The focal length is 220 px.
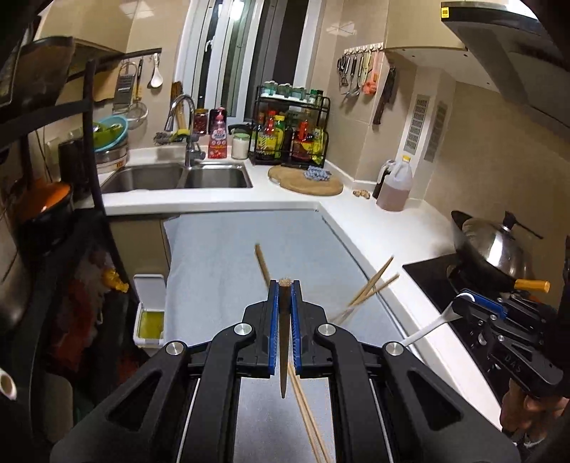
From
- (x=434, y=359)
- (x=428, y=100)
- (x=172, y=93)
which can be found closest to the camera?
(x=434, y=359)

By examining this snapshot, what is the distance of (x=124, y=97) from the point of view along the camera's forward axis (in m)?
0.76

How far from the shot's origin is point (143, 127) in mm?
909

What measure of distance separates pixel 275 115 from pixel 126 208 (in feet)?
2.74

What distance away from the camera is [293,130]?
110.6 centimetres

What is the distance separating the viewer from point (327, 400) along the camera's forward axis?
0.29 meters

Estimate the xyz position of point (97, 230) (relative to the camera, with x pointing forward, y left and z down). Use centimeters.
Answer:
(55.2, 65.7, -0.4)

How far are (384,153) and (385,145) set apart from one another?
0.04m

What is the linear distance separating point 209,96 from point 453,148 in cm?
130.6

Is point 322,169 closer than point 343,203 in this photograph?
No

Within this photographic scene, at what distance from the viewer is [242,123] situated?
1.16 metres

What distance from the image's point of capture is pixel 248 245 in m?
0.61

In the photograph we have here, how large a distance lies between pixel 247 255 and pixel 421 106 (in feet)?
3.15

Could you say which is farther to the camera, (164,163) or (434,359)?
(164,163)

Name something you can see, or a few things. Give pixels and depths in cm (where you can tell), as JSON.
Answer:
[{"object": "brown chopstick", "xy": [283, 342]}, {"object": "oil jug", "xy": [395, 185], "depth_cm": 80.7}, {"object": "wok", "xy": [492, 249]}, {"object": "grey mat", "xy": [221, 256], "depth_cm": 55.4}, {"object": "sink", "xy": [178, 178], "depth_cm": 91.0}, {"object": "round cutting board", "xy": [306, 182], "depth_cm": 92.8}]

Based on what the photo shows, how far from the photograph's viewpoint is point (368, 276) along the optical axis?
0.55 m

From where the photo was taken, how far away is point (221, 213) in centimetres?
72.3

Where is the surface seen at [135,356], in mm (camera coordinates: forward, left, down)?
(650, 635, 528)
